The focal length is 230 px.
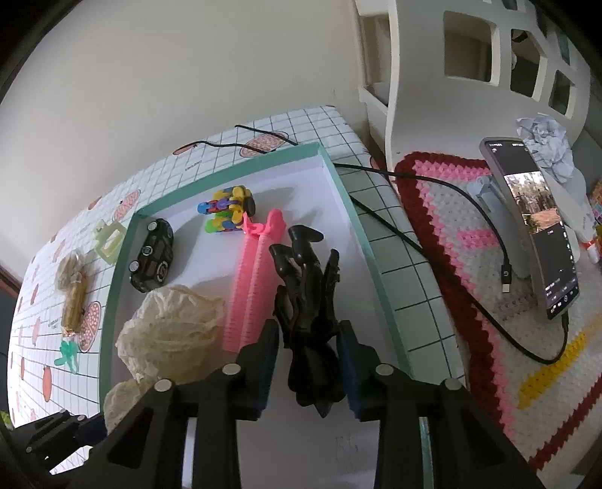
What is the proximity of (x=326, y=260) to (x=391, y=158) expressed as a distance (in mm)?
126

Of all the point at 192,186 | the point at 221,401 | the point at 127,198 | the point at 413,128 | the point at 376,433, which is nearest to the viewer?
the point at 221,401

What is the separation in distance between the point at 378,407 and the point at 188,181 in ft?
1.074

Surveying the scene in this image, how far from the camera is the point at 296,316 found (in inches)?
4.48

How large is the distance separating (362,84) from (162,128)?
42.1cm

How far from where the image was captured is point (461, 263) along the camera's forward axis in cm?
16.0

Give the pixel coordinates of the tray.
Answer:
(376, 263)

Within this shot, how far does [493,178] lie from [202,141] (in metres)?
0.427

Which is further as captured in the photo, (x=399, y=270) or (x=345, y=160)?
(x=345, y=160)

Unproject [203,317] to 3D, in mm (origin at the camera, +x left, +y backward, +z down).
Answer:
(66, -138, 34)

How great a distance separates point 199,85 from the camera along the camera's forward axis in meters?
0.306

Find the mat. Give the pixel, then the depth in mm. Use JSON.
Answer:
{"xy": [489, 301], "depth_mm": 139}

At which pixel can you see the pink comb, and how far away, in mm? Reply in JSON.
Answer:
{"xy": [248, 286], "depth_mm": 145}

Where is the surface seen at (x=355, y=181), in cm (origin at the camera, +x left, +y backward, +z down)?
(-4.9, -21.2, -8.2)

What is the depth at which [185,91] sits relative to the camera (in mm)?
309

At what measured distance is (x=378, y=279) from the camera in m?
0.125

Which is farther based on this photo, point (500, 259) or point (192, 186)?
point (192, 186)

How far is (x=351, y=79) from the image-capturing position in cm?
33.9

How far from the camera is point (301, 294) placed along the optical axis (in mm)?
118

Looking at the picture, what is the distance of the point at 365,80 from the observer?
330 mm
